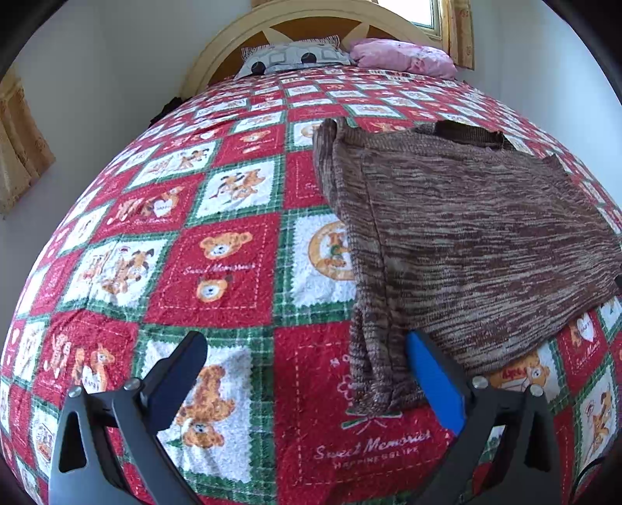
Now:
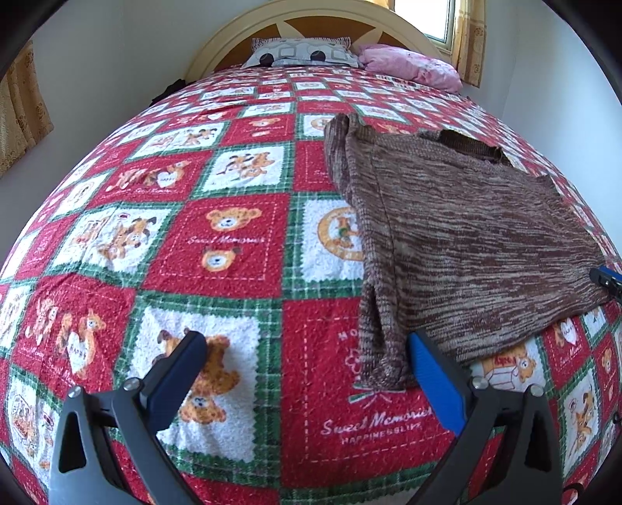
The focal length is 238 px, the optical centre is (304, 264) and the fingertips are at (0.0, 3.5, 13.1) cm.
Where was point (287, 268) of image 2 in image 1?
[277, 294]
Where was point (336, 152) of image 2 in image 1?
[324, 162]
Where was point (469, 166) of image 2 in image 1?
[469, 157]
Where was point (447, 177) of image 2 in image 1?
[446, 172]
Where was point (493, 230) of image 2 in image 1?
[498, 227]
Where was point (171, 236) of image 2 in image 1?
[168, 268]
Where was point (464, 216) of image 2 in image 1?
[464, 216]
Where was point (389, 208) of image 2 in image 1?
[380, 220]
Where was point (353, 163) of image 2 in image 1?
[340, 174]
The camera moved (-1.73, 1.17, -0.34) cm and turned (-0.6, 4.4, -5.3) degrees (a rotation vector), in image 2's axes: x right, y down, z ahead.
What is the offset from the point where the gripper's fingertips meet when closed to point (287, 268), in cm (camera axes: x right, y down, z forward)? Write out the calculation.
Match in image 1: (277, 294)
Lens distortion: small
Corrected for the turn = (277, 294) rotated by (0.6, -4.4, 5.3) degrees = (256, 288)
Disparity in x = 256 - 287 = -31 px
Pixels from centre = 256 - 304 = -48 px
Depth = (focal length * move right - pixels from centre * move ahead) / disparity = (238 * (-1.73) - (-48) * (-0.34)) / (-31) = (-411.74 - 16.32) / (-31) = -428.06 / (-31) = 13.8 cm
Right of the camera = (x - centre x) * depth / focal length = (287 - 304) * 13.8 / 238 = -1.0 cm
Down from the camera = (y - centre y) * depth / focal length = (268 - 264) * 13.8 / 238 = 0.2 cm
Offset = (right, down, depth) - fingertips = (-1.0, 0.2, 13.8) - (0.0, 3.5, 13.1) = (-1.0, -3.3, 0.7) cm
Is that point where the fingertips would close? no
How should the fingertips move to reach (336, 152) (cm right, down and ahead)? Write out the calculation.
Match in image 1: (324, 162)
Lens distortion: small
Corrected for the turn = (324, 162) rotated by (0.6, -4.4, 5.3) degrees = (315, 161)
Disparity in x = 315 - 336 = -21 px
Pixels from centre = 315 - 304 = 11 px
Depth = (focal length * move right - pixels from centre * move ahead) / disparity = (238 * (-1.73) - 11 * (-0.34)) / (-21) = (-411.74 - (-3.74)) / (-21) = -408 / (-21) = 19.4 cm
Right of the camera ≈ 2.9 cm
Down from the camera ≈ -10.0 cm
Offset = (right, down, depth) - fingertips = (2.9, -10.0, 19.4) - (0.0, 3.5, 13.1) = (2.9, -13.5, 6.3) cm
Is that point where the fingertips would close? no
